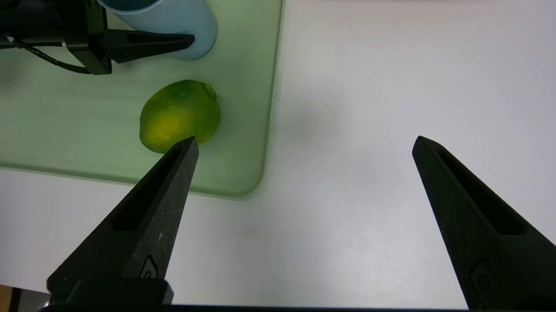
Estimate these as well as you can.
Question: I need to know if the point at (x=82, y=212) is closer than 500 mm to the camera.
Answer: yes

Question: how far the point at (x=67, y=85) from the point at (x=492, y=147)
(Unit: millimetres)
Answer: 482

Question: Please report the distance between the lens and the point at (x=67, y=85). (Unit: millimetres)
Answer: 339

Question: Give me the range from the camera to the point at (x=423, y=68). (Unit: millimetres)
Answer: 293

